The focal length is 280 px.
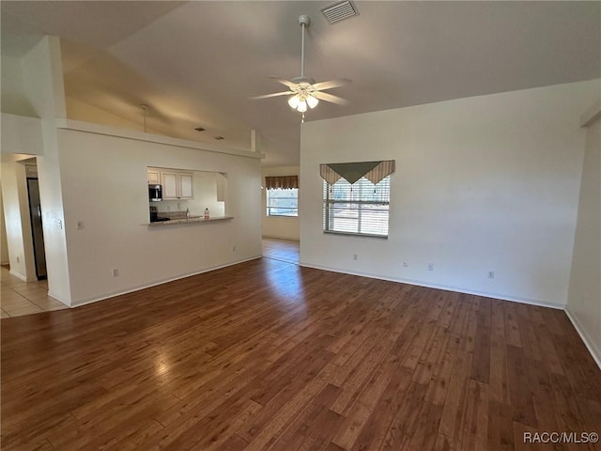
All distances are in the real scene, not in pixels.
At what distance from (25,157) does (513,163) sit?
724 cm

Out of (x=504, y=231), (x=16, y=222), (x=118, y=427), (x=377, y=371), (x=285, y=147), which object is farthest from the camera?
(x=285, y=147)

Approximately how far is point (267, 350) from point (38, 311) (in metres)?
3.24

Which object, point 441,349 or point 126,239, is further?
point 126,239

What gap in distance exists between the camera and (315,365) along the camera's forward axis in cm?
255

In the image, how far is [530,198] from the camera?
3.82 m

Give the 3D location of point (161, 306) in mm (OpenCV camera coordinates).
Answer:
(-1913, 1114, 3863)

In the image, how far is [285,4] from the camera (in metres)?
2.85

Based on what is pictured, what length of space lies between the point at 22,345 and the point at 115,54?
3927 millimetres

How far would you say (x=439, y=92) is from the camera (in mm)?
4059

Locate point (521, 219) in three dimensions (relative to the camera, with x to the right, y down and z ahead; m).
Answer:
(3.06, -0.08, 3.89)

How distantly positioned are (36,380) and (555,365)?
4.53m

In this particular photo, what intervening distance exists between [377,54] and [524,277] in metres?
3.59

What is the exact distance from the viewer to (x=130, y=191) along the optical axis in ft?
14.4

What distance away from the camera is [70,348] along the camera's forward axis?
2.82 m

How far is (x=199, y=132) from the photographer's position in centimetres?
705

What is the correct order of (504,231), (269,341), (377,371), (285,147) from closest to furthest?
(377,371) < (269,341) < (504,231) < (285,147)

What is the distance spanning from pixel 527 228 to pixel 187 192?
7.20m

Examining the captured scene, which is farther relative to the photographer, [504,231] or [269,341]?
[504,231]

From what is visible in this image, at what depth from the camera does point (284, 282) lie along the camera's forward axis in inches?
195

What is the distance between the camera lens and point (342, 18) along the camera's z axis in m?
2.86

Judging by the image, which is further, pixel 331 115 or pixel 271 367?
pixel 331 115

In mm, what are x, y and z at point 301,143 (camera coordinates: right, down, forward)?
(29, -1676, 5746)
